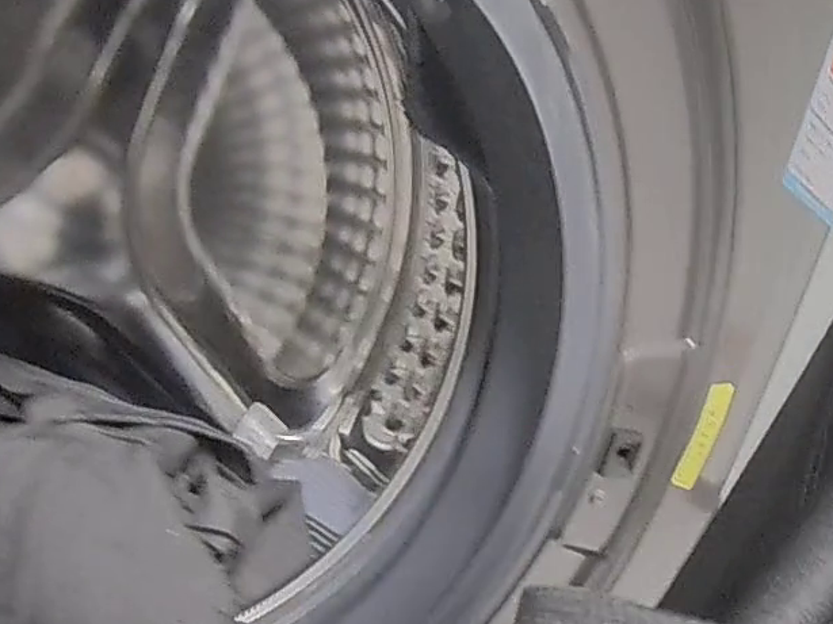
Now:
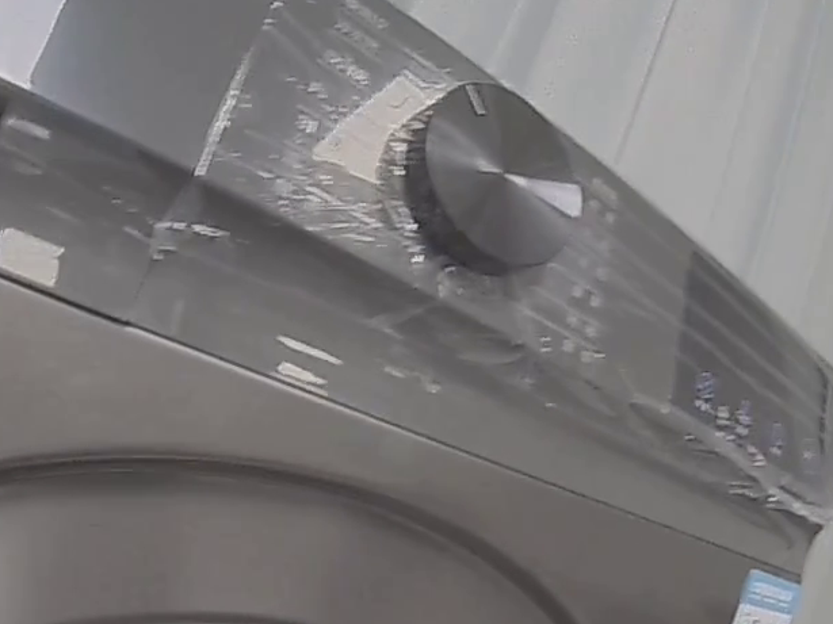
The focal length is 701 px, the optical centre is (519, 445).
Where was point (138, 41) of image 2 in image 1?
out of view
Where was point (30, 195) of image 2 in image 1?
out of view
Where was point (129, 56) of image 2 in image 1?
out of view
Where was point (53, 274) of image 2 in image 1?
out of view
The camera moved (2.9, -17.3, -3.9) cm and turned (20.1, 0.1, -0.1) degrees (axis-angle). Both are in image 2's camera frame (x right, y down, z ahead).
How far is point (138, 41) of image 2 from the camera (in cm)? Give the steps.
Match in image 1: out of view, so can't triangulate
Depth by eye ≈ 14.2 cm
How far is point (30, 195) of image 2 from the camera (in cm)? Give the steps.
Match in image 1: out of view, so can't triangulate
Depth by eye ≈ 13.6 cm
